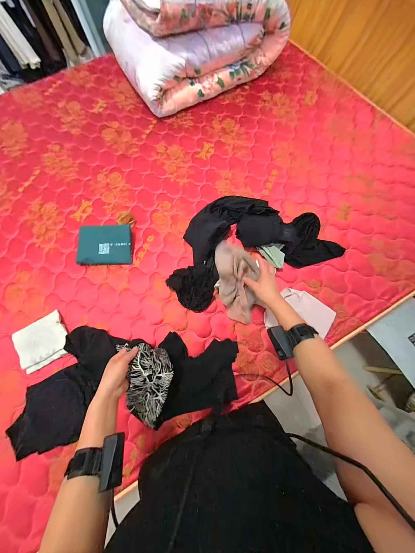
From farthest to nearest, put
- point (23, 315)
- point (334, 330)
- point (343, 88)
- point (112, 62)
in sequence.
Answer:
1. point (112, 62)
2. point (343, 88)
3. point (23, 315)
4. point (334, 330)

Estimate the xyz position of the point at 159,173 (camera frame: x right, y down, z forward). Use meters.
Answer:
(-0.227, -0.486, 0.870)

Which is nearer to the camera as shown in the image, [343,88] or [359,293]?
[359,293]

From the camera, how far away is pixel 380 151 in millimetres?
855

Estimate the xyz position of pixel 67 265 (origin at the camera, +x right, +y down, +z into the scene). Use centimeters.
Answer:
(-56.1, -4.3, 74.4)

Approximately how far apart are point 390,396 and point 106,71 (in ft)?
8.334

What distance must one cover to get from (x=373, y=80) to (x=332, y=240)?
1.020 metres

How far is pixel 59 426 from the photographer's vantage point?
0.573 metres

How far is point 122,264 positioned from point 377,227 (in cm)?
102.8

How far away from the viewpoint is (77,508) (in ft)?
0.909

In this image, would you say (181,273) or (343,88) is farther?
(343,88)

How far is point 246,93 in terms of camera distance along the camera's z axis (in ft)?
3.159

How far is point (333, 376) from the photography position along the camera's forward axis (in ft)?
1.075

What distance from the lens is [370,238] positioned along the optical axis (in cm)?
72.9

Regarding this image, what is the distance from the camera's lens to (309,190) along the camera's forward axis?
813 mm

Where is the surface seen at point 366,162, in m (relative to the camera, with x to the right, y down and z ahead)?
(0.730, -0.521, 0.848)

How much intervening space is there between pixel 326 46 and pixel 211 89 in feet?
2.784

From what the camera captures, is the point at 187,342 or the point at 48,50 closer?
the point at 187,342

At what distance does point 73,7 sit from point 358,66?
227.7 cm

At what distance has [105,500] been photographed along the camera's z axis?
290mm

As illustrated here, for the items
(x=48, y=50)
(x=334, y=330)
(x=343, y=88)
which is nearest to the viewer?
(x=334, y=330)

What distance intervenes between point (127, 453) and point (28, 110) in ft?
5.879

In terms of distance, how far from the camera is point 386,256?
27.34 inches
